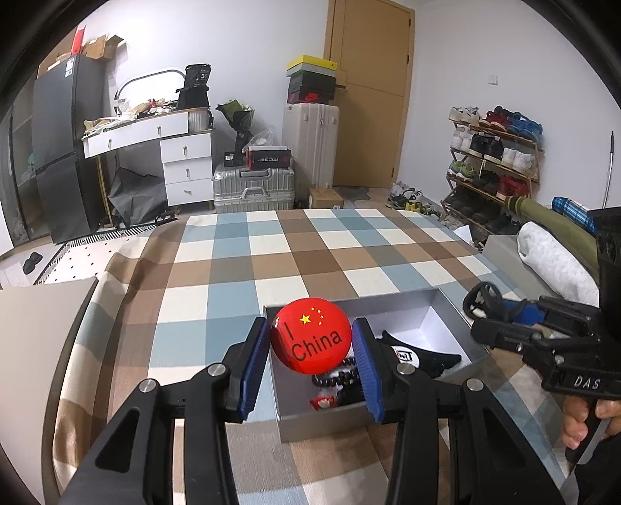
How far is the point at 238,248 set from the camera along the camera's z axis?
0.383 m

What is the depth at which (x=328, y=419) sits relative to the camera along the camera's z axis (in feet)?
0.431

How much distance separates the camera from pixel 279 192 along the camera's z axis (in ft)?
4.444

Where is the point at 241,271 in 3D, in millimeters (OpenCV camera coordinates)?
(-98, 9, 332)

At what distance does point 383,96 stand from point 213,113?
152.0cm

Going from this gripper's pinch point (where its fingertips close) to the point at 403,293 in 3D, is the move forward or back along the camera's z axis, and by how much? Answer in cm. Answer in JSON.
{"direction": "forward", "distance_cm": 9.0}

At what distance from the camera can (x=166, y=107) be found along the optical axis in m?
1.083

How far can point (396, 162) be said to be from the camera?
2201 mm

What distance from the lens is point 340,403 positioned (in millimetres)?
161

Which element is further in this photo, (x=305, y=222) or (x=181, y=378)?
(x=305, y=222)

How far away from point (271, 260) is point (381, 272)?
17.1 cm

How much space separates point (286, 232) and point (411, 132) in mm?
2198

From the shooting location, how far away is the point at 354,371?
176mm

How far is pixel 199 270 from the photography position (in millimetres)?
324

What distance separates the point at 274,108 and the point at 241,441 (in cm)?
200.4

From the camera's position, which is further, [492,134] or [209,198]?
[209,198]

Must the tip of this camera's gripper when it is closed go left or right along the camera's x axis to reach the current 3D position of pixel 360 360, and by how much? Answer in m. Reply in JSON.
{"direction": "right", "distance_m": 0.023}

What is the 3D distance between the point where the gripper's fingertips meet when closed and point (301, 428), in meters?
0.076

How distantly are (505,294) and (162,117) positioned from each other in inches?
67.95

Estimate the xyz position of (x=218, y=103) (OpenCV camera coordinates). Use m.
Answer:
(-0.706, -1.244, 1.425)

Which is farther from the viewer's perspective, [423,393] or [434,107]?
[434,107]

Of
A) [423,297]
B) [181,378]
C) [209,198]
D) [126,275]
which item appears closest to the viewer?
[181,378]

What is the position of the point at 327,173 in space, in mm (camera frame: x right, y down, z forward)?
(120, -636, 1575)

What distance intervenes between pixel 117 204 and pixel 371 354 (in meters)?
1.868

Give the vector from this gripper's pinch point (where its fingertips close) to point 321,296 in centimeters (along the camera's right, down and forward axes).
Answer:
(1.5, 0.5, 17.4)

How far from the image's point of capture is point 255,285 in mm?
310

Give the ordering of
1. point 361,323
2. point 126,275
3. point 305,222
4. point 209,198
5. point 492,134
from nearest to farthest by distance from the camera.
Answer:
1. point 361,323
2. point 126,275
3. point 305,222
4. point 492,134
5. point 209,198
